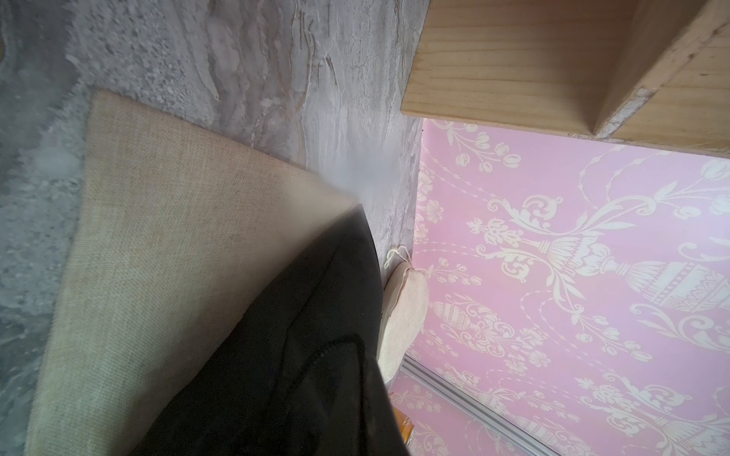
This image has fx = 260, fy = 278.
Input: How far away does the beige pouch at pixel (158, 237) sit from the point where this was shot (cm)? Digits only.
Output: 14.3
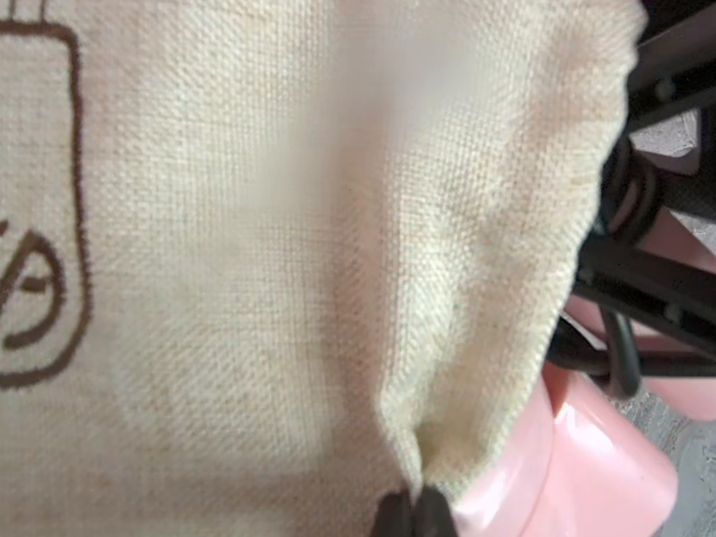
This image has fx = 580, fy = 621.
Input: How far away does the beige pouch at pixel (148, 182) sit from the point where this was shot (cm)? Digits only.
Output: 9.4
